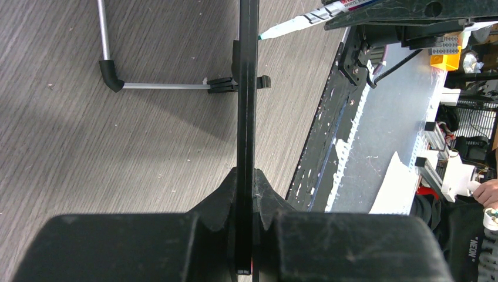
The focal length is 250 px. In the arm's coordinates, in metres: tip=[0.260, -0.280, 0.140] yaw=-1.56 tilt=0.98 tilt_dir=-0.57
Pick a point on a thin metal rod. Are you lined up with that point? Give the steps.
Thin metal rod: at (164, 86)
Spot straight below the gripper: (164, 150)
Gap right in the picture: about 0.002 m
Gap up in the picture: about 0.061 m
Picture right, in the arm's axes = (cos(yaw), sin(yaw)) = (cos(-1.56), sin(-1.56)) = (0.011, -1.000)
Picture up, in the arm's axes = (-sin(yaw), cos(yaw)) = (1.000, 0.011)
Move = gap right * picture right + gap up * picture up = 0.002 * (0.011, -1.000) + 0.061 * (1.000, 0.011) = (0.061, -0.001) m
Target = tip + move = (0.260, -0.280) + (0.061, -0.001) = (0.321, -0.281) m
Length of the move = sqrt(0.061^2 + (-0.001)^2) = 0.061 m
Lined up (within 0.02 m)? 0.061 >= 0.02, so no
